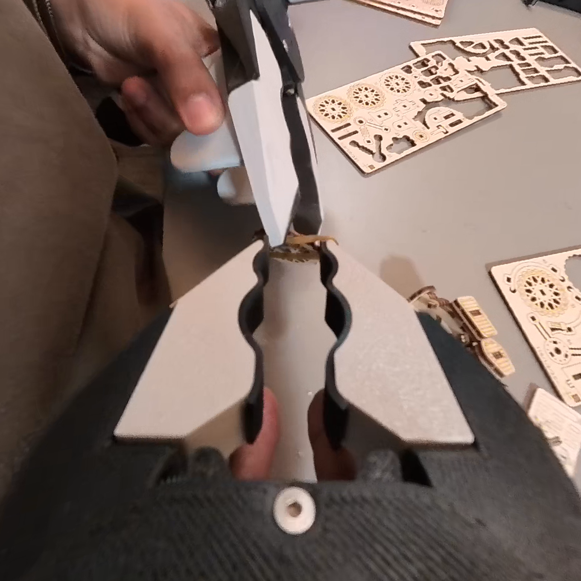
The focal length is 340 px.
### Need depth of the point at x=354, y=276 from the camera.
4.2 in

### Which object, the point at x=153, y=337 or the small assembled wooden car model at x=469, y=329, has more distance to the camera?
The small assembled wooden car model at x=469, y=329

### What depth would a depth sensor at the camera report for the point at x=474, y=201?
10.0 in

### camera-to-point at x=303, y=219 minus camera-to-wheel at x=298, y=253?
0.9 in

### depth from camera for the point at x=527, y=106
12.1 in

### Report the point-to-point distance between the point at x=474, y=201 and the wheel at x=298, y=253.
6.9 in

